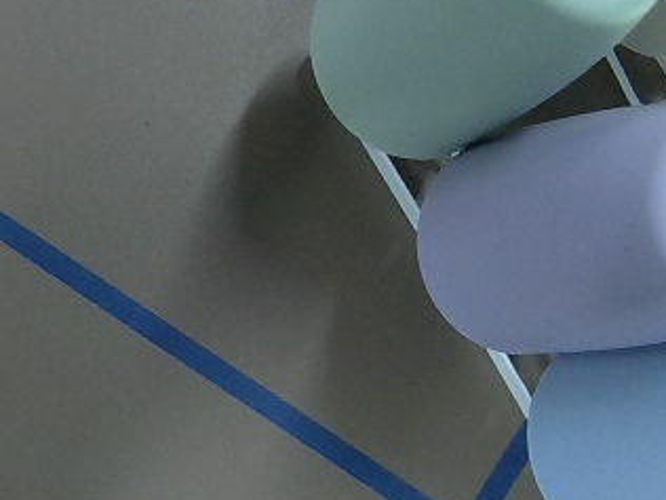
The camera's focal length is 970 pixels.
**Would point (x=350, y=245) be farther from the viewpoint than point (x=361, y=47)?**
Yes.

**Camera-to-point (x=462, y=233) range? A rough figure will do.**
Around 32 cm.

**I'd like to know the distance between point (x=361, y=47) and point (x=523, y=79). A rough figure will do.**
Around 5 cm.

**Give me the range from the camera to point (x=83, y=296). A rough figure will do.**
Around 38 cm.

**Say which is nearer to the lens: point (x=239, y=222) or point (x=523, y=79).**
Point (x=523, y=79).

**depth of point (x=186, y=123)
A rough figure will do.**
Around 39 cm.

